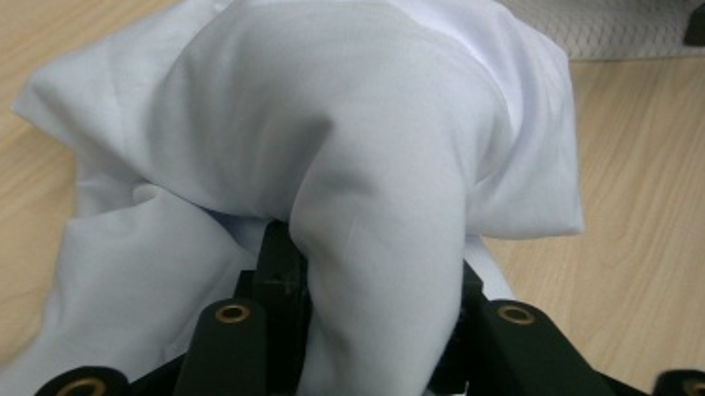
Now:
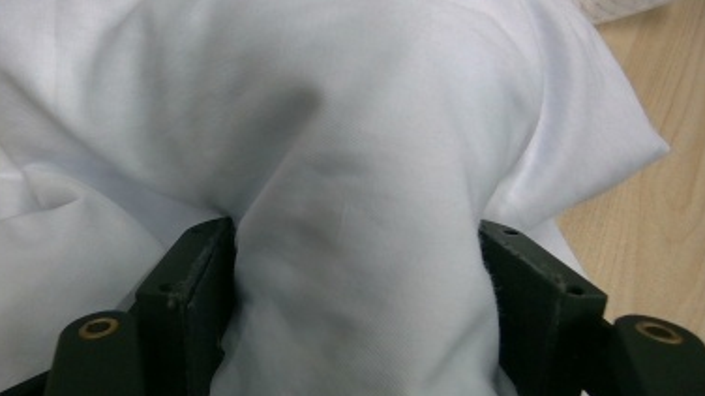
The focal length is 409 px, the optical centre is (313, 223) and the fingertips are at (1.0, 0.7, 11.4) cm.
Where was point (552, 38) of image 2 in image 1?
[526, 87]
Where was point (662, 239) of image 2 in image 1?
[599, 264]
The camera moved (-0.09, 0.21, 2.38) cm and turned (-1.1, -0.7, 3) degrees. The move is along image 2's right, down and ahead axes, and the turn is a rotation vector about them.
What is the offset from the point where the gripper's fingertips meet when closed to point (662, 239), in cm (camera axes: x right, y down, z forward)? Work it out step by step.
In image 1: (599, 264)
Lens distortion: small
Without the rotation = (599, 264) rotated by (1.1, 0.7, -3) degrees = (608, 241)
Disparity in x = 608 - 662 = -54 px
Pixels from centre = 608 - 313 = 295 px
Depth = (focal length * move right - pixels from centre * move ahead) / disparity = (409 * (-0.09) - 295 * 2.38) / (-54) = (-36.81 - 702.1) / (-54) = -738.91 / (-54) = 13.7 cm
Right of the camera ≈ 11.9 cm
Down from the camera ≈ 0.5 cm
Offset = (right, down, depth) - fingertips = (11.9, 0.5, 13.7) - (1.0, 0.7, 11.4) = (10.9, -0.2, 2.3) cm
Would the fingertips close on that exact spot? no
